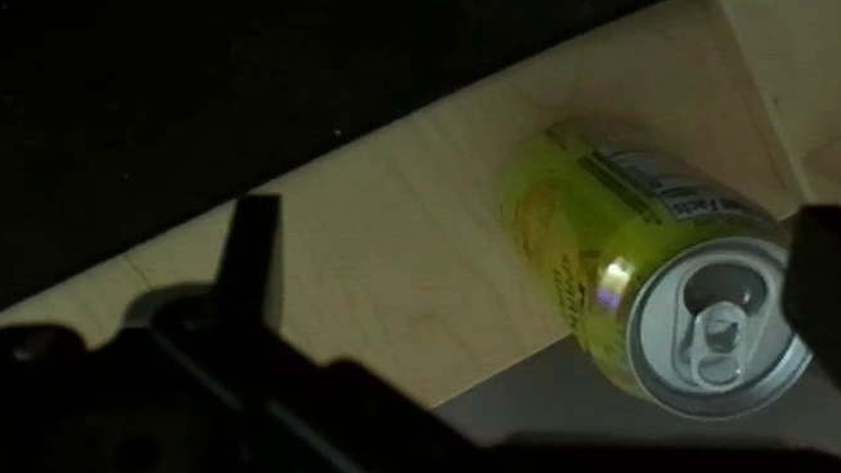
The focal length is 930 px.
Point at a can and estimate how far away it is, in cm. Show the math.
Position in the image: (655, 249)
Edges: (598, 367), (708, 178)
Apparent size = sqrt((708 - 598)^2 + (367 - 178)^2) = 219 px
Actual size ≈ 6.1 cm
Distance from the camera = focal length * actual size / apparent size = 930 * 6.1 / 219 = 25.9 cm
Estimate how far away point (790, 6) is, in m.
0.338
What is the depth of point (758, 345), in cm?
24.5
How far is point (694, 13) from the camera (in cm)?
35.0
